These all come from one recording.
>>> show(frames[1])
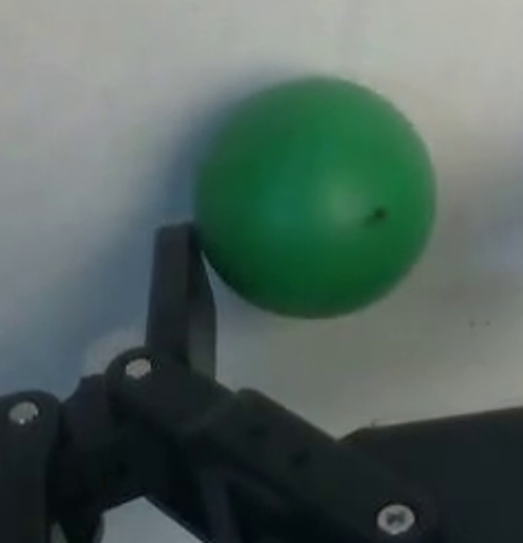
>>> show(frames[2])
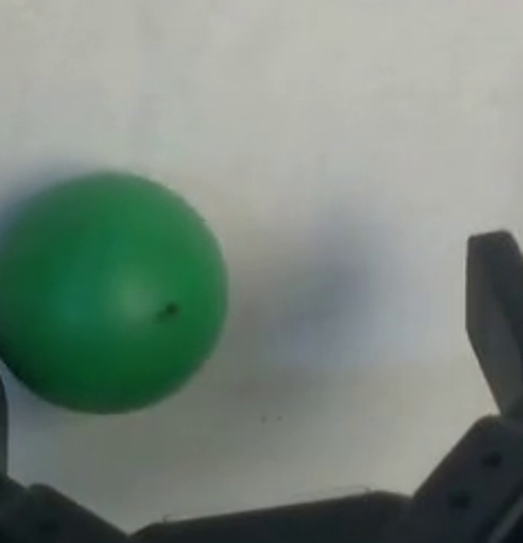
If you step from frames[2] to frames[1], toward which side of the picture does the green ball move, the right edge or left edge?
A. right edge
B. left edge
A. right edge
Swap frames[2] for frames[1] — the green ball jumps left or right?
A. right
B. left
A. right
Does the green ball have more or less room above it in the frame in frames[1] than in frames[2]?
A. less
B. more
A. less
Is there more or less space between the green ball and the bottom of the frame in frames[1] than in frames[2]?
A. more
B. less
A. more
